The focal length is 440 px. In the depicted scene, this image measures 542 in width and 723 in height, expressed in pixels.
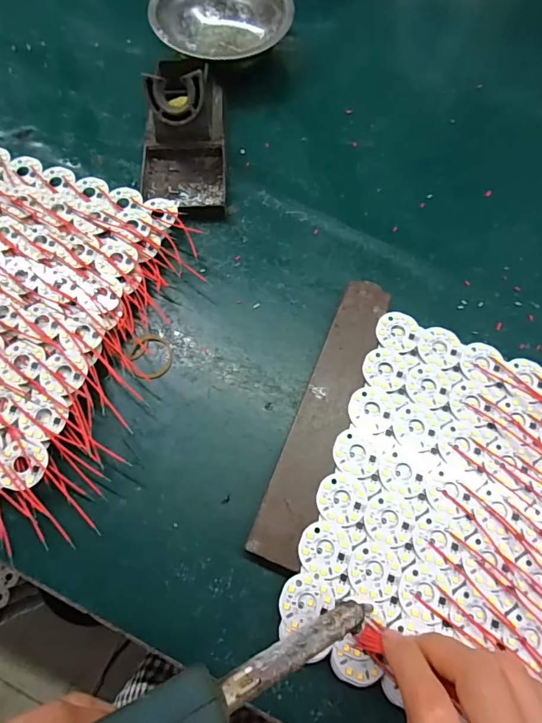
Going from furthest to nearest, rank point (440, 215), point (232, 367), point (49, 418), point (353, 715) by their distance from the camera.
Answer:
point (440, 215)
point (232, 367)
point (49, 418)
point (353, 715)

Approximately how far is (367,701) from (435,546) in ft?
0.306

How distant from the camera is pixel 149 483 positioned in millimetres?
290

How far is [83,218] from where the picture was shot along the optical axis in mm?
340

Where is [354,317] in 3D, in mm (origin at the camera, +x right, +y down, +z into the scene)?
(60, -32, 319)

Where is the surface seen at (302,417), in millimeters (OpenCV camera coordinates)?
(21, 37, 292)

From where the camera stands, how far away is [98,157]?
387 millimetres

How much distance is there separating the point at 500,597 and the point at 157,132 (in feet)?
1.370

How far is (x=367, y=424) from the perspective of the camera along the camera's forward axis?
0.954ft

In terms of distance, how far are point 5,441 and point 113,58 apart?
379mm

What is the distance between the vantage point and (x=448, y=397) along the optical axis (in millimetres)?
299

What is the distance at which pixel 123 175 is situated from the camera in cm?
37.8

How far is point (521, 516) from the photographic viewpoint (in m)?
0.272

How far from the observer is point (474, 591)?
257 mm

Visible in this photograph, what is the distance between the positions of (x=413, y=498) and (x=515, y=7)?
2.925 feet

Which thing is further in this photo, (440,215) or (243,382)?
(440,215)

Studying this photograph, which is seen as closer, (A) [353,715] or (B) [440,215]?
(A) [353,715]

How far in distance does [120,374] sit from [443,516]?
0.231 metres

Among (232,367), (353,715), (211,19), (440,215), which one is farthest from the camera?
(211,19)

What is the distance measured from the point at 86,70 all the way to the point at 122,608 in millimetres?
466

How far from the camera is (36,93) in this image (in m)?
0.415

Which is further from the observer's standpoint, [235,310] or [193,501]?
[235,310]

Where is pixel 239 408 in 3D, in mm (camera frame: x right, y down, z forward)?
(-22, 33, 309)
